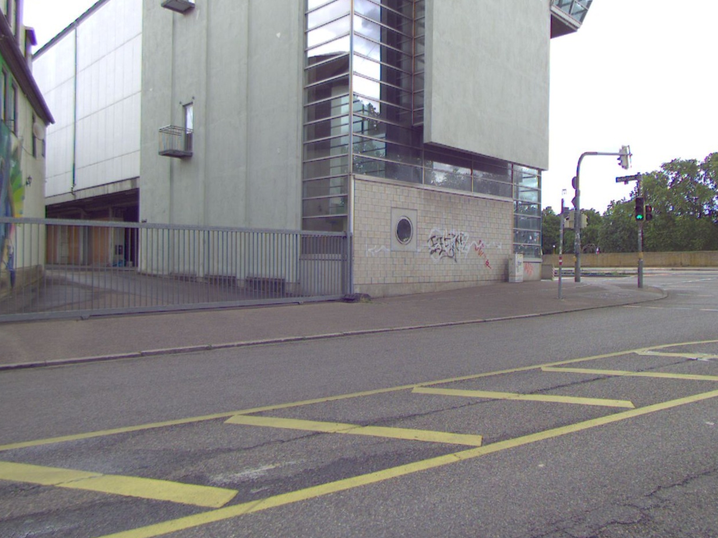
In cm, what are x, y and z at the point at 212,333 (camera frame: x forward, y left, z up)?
(1015, 259, -110)

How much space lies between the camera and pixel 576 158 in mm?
26357

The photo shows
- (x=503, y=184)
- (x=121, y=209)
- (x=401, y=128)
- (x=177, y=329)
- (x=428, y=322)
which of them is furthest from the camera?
(x=121, y=209)

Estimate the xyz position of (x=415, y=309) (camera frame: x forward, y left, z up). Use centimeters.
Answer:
(1409, -139, -95)

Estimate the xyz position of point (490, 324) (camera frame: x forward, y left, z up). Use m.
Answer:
(11.45, -2.61, -1.04)

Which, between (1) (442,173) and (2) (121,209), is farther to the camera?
(2) (121,209)

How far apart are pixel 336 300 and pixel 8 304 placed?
26.0 feet

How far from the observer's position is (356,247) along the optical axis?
17.8 m

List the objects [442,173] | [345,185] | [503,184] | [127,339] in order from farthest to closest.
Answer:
[503,184]
[442,173]
[345,185]
[127,339]

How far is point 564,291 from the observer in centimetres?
1792

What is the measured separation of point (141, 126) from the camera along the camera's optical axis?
2704cm

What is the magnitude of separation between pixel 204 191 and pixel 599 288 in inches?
602

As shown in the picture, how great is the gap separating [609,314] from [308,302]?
7276mm

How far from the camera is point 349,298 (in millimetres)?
16309

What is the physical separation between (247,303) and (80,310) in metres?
4.12

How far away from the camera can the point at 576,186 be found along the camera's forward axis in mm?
26248

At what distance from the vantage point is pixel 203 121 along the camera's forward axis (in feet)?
76.0

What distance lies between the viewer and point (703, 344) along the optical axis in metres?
8.68

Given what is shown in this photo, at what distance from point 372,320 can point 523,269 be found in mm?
14846

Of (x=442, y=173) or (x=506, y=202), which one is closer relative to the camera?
(x=442, y=173)

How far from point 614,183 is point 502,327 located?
42.7ft

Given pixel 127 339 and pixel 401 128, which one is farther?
pixel 401 128

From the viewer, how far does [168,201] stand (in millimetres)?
25362
